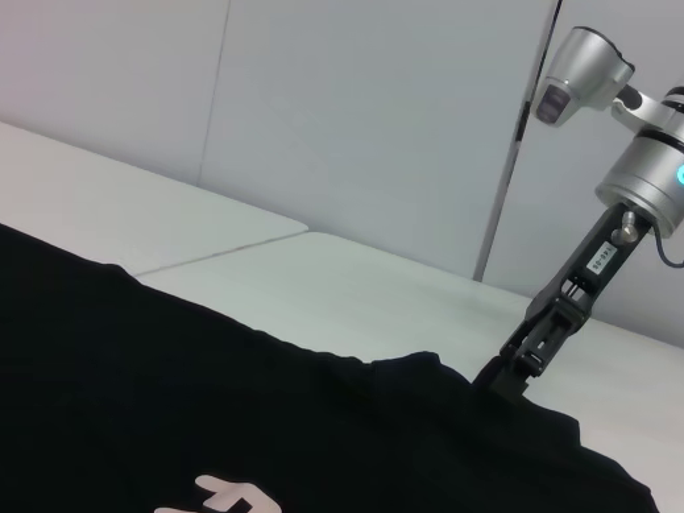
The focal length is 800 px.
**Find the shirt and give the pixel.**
106,376

